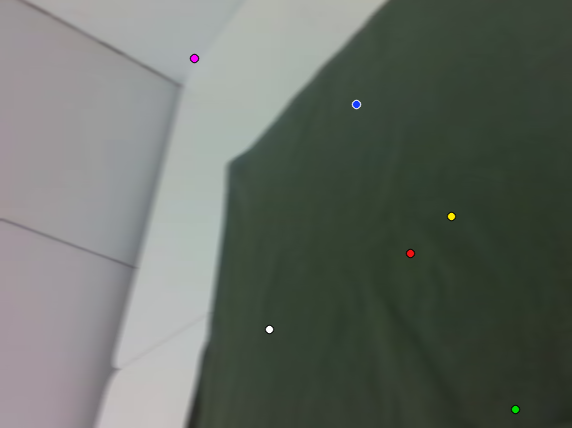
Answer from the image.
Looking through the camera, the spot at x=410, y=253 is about 357 mm away.
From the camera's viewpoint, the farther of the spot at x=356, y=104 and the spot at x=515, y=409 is the spot at x=356, y=104.
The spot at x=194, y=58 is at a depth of 1047 mm.
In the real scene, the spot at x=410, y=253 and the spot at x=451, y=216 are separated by 36 mm, point to point.
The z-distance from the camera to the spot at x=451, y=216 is 339 mm.
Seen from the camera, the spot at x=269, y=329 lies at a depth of 468 mm.
